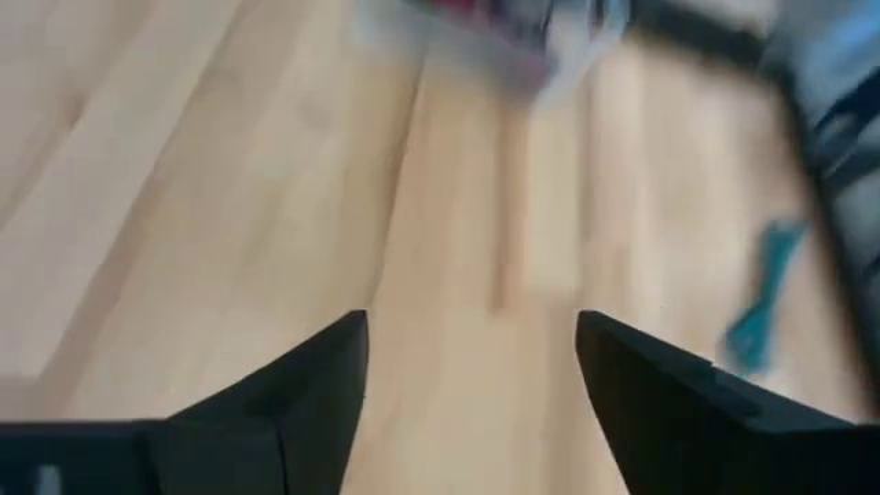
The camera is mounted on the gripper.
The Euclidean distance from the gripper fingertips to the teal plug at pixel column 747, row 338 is 30.8 centimetres.
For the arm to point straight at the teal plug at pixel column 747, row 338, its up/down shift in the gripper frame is 11.8 centimetres down.
